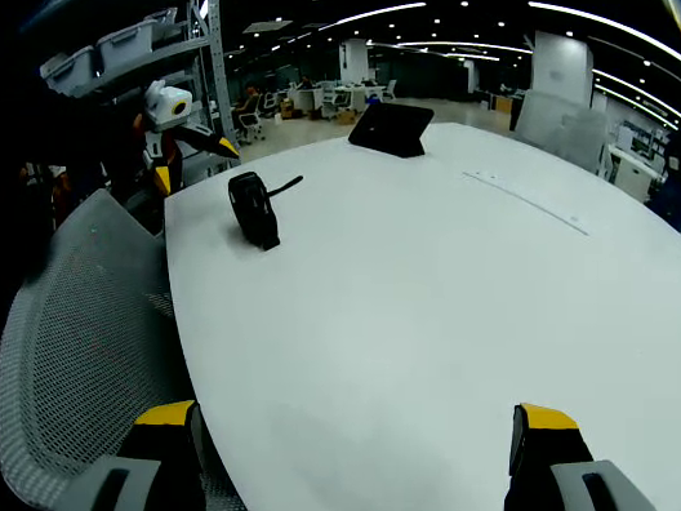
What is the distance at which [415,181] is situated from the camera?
0.46 m

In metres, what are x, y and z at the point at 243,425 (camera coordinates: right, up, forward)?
(-0.076, -0.127, 0.170)

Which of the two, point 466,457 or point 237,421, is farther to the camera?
point 237,421

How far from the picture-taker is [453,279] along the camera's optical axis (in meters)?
0.27

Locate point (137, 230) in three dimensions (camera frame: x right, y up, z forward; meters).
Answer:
(-0.343, 0.047, 0.367)

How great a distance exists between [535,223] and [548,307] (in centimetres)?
17.8

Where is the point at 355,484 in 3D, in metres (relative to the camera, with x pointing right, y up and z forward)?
(0.007, -0.149, 0.132)

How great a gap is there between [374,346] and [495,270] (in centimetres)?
16.9

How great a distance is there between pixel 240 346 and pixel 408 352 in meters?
0.15

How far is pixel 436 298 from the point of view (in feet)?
0.83

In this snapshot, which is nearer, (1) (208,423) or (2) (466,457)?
(2) (466,457)

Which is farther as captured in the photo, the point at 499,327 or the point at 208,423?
the point at 499,327

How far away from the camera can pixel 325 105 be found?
4.27 metres

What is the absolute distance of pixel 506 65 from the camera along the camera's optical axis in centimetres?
374.5

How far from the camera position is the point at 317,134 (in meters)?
3.58

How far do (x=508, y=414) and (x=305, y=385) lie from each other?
163 mm

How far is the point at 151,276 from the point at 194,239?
9.1 centimetres

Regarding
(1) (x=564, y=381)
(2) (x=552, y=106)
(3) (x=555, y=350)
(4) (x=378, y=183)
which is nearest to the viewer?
(1) (x=564, y=381)

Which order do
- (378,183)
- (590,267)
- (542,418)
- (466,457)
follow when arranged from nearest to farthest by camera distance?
1. (542,418)
2. (466,457)
3. (590,267)
4. (378,183)

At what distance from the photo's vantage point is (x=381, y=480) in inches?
5.22

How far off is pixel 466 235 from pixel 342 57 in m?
6.42

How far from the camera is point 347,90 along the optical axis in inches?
159.30

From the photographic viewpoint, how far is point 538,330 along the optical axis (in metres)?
0.20
